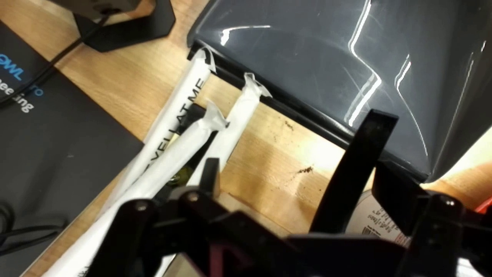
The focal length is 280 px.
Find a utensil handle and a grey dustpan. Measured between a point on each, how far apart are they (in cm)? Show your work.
Utensil handle: pixel (353, 172), depth ~ 15.0 cm
Grey dustpan: pixel (326, 58), depth ~ 21.7 cm
Offset across the image ~ 8.0 cm
Depth offset = 21.7 - 15.0 = 6.7 cm
Straight-line distance = sqrt(offset across the image**2 + depth offset**2) = sqrt(8.0**2 + 6.7**2) = 10.4 cm
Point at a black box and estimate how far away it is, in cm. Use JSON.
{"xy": [46, 154], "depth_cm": 18.5}
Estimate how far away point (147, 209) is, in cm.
10.3
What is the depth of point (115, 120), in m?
0.20
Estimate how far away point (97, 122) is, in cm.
19.8
